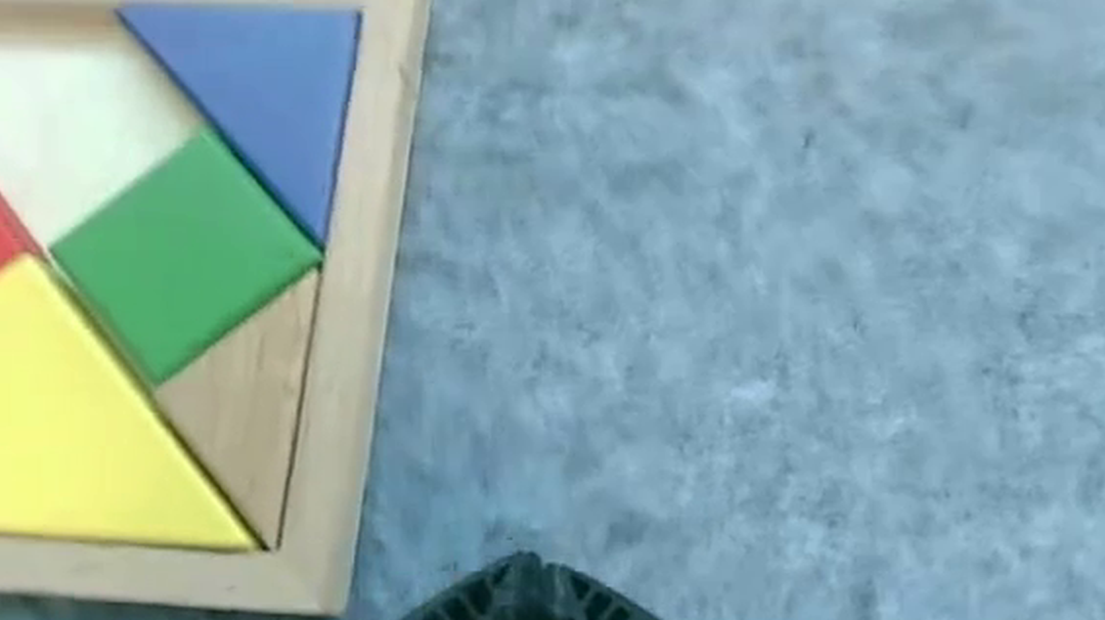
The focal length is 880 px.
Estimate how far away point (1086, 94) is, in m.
0.16
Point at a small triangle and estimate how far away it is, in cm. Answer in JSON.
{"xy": [265, 71], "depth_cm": 16.0}
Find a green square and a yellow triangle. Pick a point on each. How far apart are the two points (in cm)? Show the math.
Green square: pixel (194, 247), depth ≈ 15.1 cm
Yellow triangle: pixel (59, 448), depth ≈ 14.3 cm
Gap in the image plane ≈ 3.9 cm
Depth gap = 15.1 − 14.3 = 0.8 cm
Distance = √(gap in the image plane² + depth gap²) = √(3.9² + 0.8²) = 4.0 cm
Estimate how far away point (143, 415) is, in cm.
14.4
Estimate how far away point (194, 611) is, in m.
0.14
